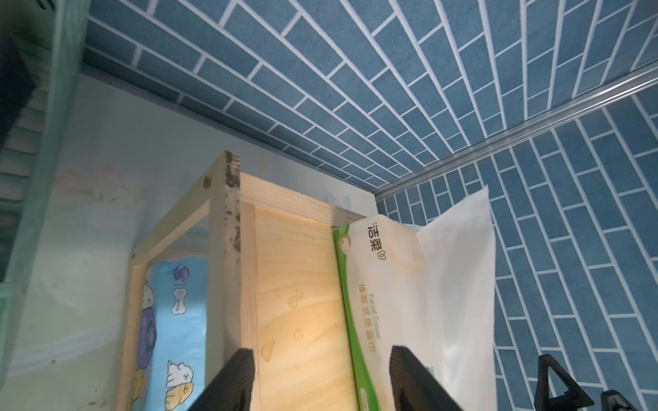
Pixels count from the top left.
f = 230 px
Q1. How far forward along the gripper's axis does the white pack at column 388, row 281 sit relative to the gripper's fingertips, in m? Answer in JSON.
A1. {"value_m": 0.061}

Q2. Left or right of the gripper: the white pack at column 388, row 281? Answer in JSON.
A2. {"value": "right"}

